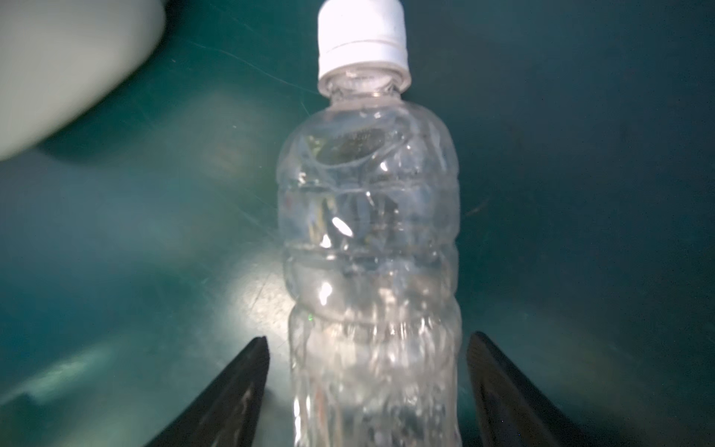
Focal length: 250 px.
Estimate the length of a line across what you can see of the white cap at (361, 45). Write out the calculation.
True size: about 2.8 cm
Endpoints: (318, 45), (406, 45)
Apparent size = 406 - 318 = 88 px
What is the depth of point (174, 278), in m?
0.15
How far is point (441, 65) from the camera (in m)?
0.11
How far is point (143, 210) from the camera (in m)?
0.15
